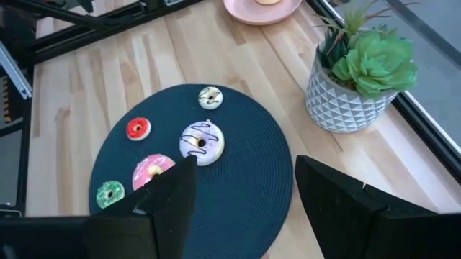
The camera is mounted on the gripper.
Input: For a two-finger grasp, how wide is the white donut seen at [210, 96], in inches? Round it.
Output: 2
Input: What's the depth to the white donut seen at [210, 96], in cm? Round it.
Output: 48
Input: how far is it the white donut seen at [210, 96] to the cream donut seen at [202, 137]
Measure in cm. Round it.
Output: 9
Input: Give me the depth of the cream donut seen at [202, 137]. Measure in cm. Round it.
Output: 44
